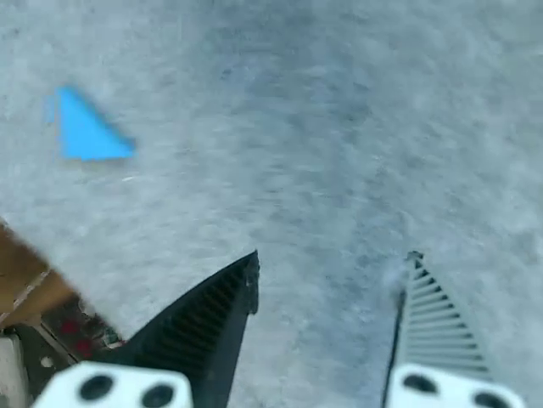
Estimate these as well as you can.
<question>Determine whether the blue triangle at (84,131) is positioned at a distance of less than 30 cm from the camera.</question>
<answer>Yep</answer>
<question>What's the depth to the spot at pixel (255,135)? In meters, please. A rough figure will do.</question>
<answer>0.18 m</answer>
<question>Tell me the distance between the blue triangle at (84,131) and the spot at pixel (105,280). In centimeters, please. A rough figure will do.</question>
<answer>8 cm</answer>
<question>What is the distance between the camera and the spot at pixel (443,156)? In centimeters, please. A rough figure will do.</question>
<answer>16 cm</answer>
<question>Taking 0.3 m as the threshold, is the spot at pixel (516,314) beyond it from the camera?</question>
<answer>Nope</answer>
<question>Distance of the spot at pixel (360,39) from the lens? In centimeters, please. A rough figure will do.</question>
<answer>16 cm</answer>
